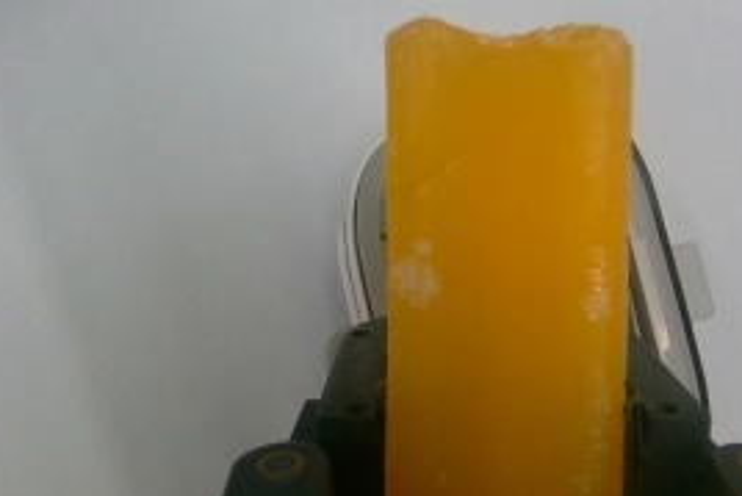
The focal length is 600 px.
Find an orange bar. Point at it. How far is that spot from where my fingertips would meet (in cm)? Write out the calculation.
Where the fingertips would meet: at (481, 367), depth ≈ 11.2 cm
Orange bar: at (510, 106), depth ≈ 7.2 cm
Ahead = object depth − fingertip depth = 7.2 − 11.2 = -4.0 cm
Right of the fingertips ≈ 0.0 cm
Down from the fingertips ≈ -3.4 cm
Straight-line distance = √(ahead² + right² + down²) = √((-4.0)² + 0.0² + (-3.4)²) = 5.2 cm
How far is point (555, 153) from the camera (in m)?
0.07
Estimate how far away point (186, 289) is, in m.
0.20
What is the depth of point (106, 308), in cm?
20.4
